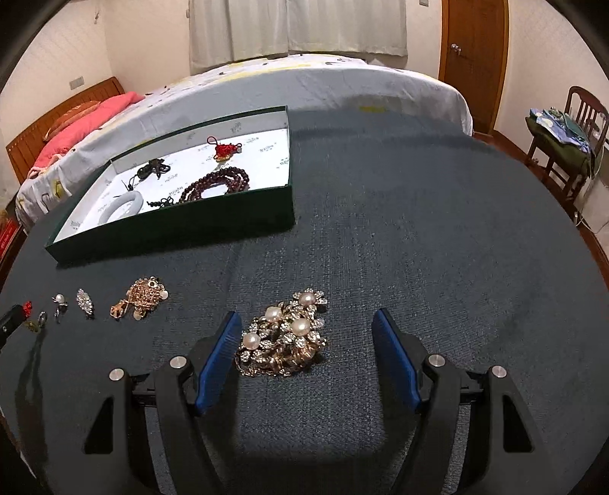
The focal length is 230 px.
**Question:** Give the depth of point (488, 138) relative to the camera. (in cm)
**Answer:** 161.1 cm

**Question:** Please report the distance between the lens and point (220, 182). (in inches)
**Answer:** 8.6 in

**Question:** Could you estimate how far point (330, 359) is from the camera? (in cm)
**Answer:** 11.1 cm

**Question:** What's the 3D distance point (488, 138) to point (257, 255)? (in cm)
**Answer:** 265.5 cm

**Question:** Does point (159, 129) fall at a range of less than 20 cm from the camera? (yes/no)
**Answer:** No

